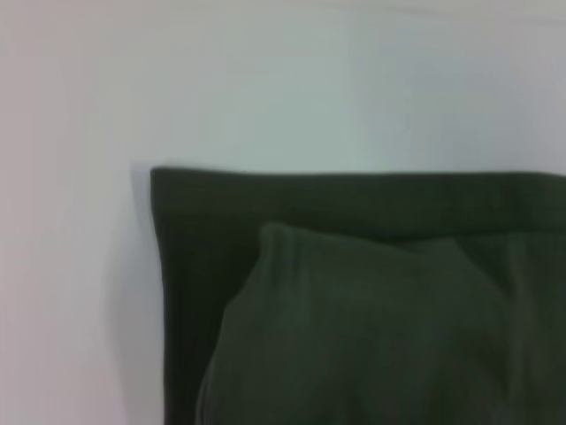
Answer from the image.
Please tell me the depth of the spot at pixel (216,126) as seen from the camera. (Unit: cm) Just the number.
26.2
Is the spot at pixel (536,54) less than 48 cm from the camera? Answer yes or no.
Yes
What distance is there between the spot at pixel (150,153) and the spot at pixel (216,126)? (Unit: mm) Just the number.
35
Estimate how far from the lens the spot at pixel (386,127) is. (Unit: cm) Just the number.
28.0
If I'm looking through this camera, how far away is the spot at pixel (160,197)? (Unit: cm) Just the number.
24.0
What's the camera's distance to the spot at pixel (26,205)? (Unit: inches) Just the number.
9.0
